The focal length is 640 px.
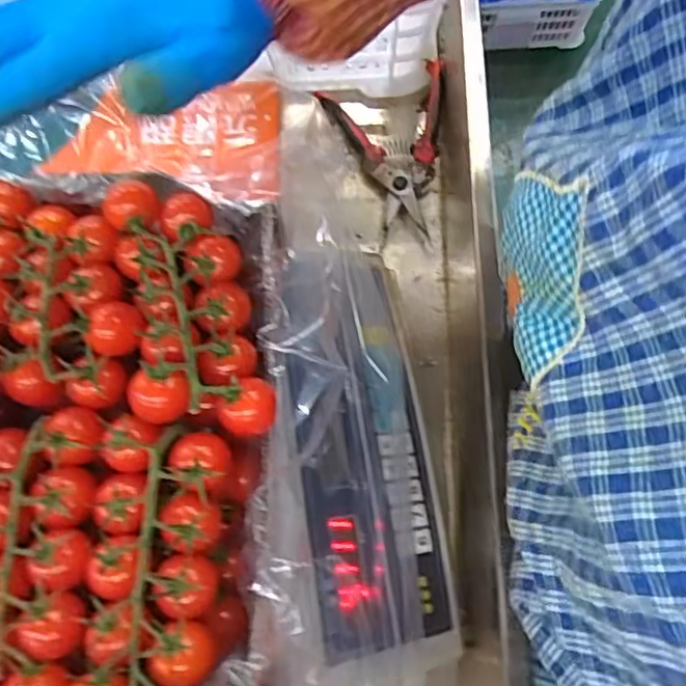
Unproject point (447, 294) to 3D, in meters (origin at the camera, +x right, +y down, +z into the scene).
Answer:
(0.091, -0.045, 0.546)

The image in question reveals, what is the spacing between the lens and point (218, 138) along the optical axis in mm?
348

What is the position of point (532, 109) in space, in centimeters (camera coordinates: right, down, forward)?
(49.0, -60.4, 155.7)

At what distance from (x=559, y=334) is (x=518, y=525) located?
0.314 ft

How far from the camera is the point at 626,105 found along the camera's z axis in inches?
7.65

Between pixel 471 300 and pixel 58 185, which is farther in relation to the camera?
pixel 471 300

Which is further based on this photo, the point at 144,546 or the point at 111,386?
the point at 111,386

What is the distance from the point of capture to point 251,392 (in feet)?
1.03

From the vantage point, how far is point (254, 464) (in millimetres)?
355

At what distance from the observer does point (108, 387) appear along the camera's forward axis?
0.32m

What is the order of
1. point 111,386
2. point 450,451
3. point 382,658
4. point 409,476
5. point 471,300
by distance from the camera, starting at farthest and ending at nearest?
point 471,300 > point 450,451 > point 409,476 > point 382,658 > point 111,386

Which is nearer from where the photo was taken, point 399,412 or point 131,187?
point 131,187

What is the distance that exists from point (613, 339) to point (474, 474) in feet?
1.06

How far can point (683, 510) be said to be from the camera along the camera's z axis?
15.6cm

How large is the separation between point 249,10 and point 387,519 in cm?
31.9

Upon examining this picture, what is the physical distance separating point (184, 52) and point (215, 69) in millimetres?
13

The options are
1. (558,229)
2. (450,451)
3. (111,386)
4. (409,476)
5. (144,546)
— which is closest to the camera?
(558,229)

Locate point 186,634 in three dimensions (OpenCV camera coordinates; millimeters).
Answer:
(-65, 121, 290)

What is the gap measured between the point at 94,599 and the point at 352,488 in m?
0.18

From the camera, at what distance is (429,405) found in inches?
20.23

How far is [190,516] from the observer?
29.9cm

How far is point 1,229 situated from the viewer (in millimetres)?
338

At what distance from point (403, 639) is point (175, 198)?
0.969 feet
